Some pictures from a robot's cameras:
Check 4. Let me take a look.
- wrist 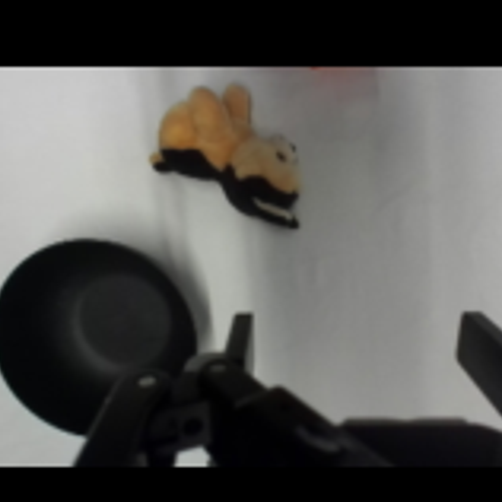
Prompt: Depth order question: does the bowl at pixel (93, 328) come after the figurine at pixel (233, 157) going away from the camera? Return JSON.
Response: {"result": true}

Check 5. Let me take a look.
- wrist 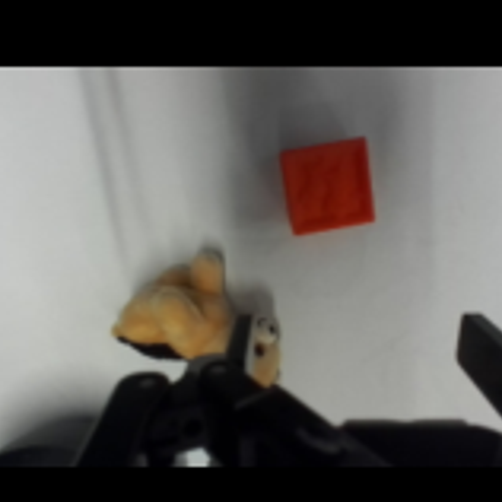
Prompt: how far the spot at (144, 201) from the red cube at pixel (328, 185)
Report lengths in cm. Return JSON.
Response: {"result_cm": 14.2}

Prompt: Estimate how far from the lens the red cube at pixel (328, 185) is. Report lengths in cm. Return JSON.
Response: {"result_cm": 24.8}

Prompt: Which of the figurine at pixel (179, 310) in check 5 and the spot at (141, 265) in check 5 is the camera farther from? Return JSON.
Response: {"result": "spot at (141, 265) in check 5"}

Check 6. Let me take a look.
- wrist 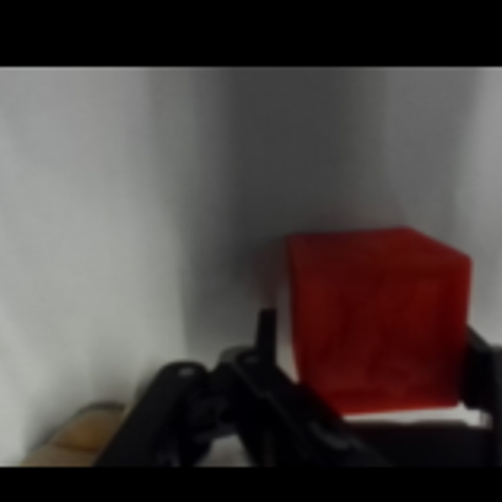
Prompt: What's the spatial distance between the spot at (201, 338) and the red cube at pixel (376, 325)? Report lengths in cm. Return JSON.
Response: {"result_cm": 8.7}

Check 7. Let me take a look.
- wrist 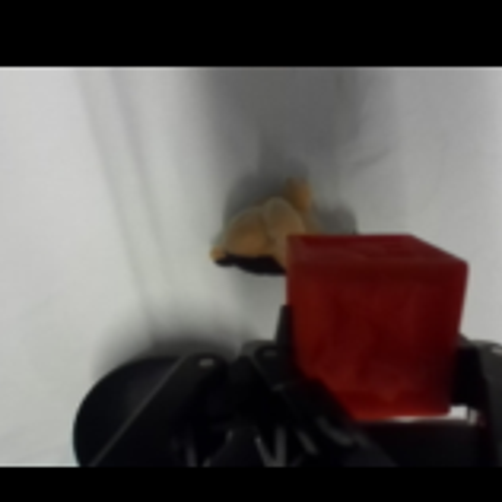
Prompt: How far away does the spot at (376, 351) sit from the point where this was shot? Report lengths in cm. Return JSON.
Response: {"result_cm": 11.6}

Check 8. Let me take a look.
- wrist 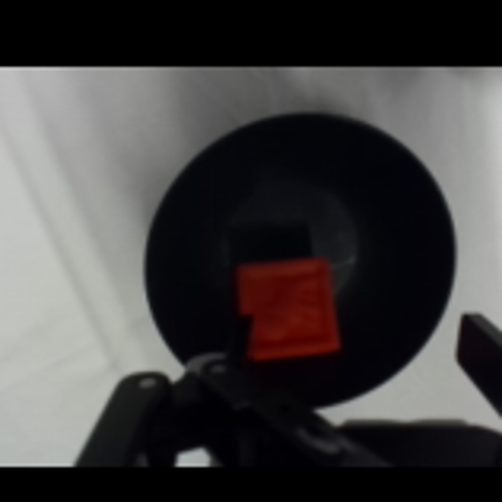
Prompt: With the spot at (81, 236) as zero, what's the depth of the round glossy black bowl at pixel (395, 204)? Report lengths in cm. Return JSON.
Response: {"result_cm": -3.8}

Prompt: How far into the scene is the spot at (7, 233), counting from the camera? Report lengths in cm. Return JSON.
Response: {"result_cm": 26.4}

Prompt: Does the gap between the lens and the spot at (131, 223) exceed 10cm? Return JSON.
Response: {"result": true}

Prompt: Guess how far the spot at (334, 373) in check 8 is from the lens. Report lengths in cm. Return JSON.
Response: {"result_cm": 24.6}

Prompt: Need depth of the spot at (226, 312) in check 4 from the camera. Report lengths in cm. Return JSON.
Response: {"result_cm": 37.6}

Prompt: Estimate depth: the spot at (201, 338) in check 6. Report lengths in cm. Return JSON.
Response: {"result_cm": 17.3}

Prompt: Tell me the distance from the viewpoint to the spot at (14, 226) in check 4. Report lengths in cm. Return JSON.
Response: {"result_cm": 39.1}

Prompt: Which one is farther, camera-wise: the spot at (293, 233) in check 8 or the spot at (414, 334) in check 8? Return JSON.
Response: {"result": "spot at (293, 233) in check 8"}

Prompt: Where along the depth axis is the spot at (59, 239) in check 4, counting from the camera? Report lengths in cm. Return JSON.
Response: {"result_cm": 38.7}

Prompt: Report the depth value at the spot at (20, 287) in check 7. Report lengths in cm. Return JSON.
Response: {"result_cm": 36.1}

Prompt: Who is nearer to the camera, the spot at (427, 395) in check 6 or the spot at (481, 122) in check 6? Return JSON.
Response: {"result": "spot at (427, 395) in check 6"}

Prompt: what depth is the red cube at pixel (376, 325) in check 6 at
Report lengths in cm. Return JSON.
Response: {"result_cm": 11.2}

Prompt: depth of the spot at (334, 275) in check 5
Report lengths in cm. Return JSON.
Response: {"result_cm": 30.6}

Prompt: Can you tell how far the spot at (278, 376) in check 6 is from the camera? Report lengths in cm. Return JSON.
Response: {"result_cm": 9.8}

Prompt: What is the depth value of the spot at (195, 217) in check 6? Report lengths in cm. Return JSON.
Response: {"result_cm": 16.2}

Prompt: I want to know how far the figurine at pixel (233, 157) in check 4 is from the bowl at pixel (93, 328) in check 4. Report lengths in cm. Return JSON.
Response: {"result_cm": 22.1}

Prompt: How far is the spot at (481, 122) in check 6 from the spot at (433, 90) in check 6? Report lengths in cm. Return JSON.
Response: {"result_cm": 2.4}

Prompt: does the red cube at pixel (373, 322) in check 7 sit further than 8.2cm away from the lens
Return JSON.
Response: {"result": true}

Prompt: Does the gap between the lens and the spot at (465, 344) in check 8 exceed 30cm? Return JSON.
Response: {"result": false}

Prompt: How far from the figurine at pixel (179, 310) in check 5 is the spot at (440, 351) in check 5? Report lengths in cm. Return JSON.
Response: {"result_cm": 22.3}

